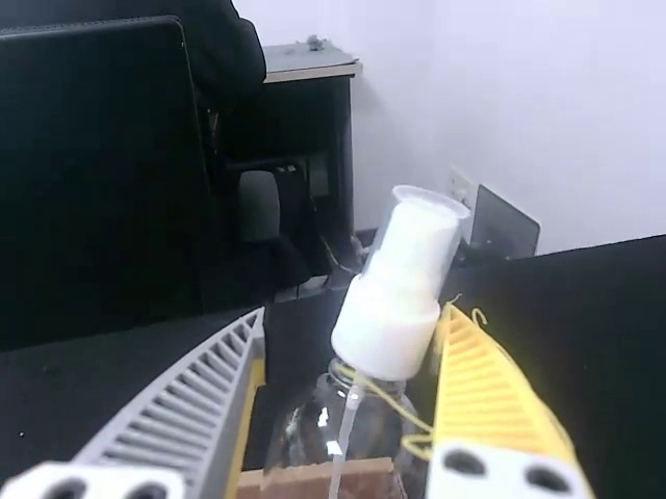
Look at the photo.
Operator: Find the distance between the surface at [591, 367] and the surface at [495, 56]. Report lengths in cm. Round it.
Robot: 84 cm
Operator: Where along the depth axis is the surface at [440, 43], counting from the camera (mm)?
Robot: 1176 mm
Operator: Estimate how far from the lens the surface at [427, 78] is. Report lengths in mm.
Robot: 1306 mm
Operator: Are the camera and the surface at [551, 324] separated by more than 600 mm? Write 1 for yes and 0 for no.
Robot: 0
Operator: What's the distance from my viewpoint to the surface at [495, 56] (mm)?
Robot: 964 mm
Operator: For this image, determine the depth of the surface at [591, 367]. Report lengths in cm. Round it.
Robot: 28 cm
